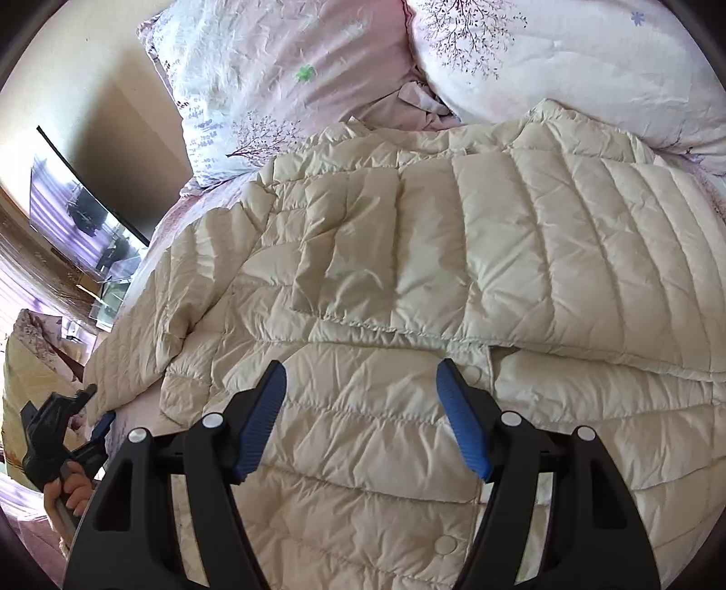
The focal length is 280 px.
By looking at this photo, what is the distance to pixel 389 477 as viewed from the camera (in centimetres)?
12.1

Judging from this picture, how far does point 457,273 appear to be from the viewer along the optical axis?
155 millimetres

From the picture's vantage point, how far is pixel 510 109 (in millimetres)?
217

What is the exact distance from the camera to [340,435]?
141 millimetres

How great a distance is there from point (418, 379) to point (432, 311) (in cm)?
3.8

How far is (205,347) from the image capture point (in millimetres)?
209

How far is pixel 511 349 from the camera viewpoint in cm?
13.6

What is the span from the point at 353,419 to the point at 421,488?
2.13 inches

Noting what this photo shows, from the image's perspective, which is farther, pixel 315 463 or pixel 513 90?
pixel 513 90

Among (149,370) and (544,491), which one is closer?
(544,491)

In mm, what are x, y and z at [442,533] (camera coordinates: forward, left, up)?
(96, -39, -114)

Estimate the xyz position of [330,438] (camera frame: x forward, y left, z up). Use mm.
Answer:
(142, 18, -77)

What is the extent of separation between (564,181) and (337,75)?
9.77 inches

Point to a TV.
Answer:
[77,209]

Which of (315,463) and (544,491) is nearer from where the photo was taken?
(544,491)

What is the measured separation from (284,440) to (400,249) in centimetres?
14.0

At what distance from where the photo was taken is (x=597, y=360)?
10.9 centimetres

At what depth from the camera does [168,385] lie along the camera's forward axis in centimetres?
20.0
